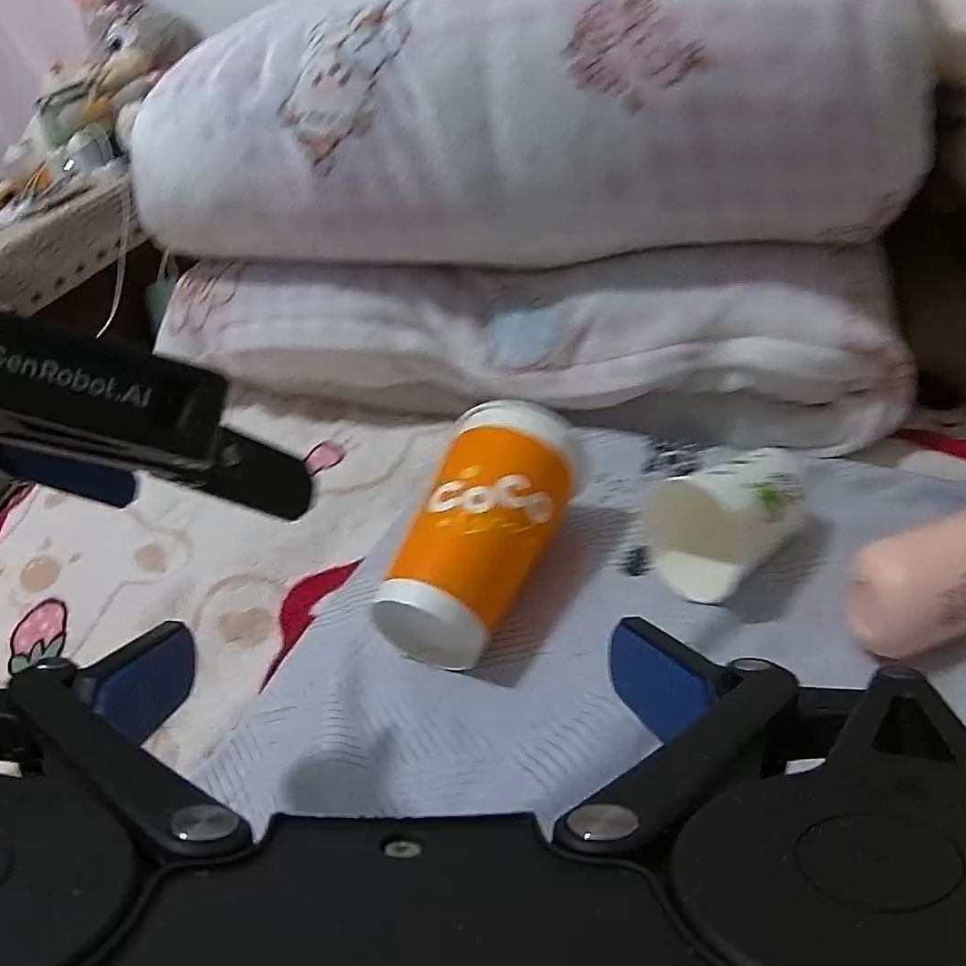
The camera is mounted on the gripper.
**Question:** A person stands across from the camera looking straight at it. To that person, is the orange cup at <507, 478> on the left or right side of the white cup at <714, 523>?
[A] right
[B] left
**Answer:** A

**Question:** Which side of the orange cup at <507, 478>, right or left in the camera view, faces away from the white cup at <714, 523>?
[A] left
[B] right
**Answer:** A

